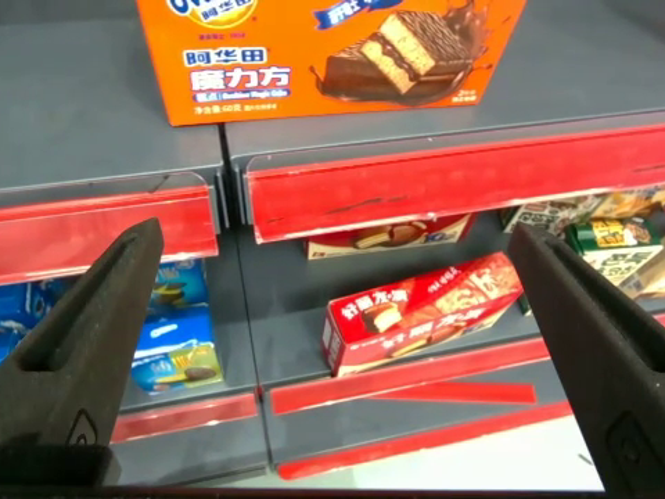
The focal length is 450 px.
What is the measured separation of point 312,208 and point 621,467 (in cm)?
19.8

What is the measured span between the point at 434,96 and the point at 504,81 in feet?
0.21

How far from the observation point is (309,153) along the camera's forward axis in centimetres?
25.3

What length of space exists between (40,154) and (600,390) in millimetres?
261

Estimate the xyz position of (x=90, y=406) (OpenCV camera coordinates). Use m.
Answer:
(-0.044, 0.029, 0.079)

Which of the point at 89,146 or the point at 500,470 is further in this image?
the point at 500,470

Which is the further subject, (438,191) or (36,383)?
(438,191)

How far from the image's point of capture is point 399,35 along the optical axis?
23.1cm

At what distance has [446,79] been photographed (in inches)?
10.24

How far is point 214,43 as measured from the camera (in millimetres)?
217

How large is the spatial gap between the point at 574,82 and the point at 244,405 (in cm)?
51.0

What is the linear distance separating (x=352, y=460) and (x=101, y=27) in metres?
0.87

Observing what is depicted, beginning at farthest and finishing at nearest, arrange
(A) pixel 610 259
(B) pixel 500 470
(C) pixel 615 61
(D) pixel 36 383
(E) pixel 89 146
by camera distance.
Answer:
(B) pixel 500 470, (A) pixel 610 259, (C) pixel 615 61, (E) pixel 89 146, (D) pixel 36 383

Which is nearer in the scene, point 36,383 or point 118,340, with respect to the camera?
point 36,383

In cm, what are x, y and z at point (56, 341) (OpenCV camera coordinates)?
(-5.1, 1.7, 8.0)

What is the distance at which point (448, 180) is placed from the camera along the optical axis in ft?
0.90

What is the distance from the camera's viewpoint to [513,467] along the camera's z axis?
1008 millimetres

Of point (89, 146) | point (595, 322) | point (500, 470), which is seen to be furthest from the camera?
point (500, 470)

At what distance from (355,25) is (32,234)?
19.6cm

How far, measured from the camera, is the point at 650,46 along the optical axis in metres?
0.33

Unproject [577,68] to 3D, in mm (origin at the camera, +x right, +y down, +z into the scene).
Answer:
(165, -122, 312)

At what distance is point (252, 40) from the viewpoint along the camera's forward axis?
0.22 m

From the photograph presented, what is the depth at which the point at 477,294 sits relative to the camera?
564 millimetres
